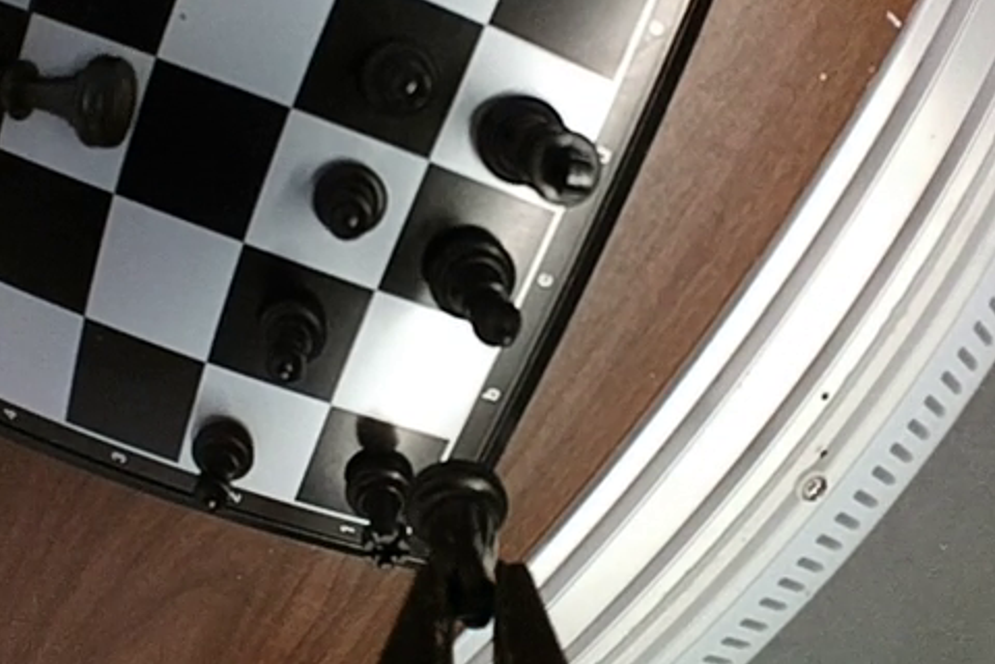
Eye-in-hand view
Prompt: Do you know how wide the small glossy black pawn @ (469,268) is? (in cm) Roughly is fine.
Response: 2 centimetres.

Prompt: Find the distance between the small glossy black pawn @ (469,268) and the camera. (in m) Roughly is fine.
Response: 0.15 metres.

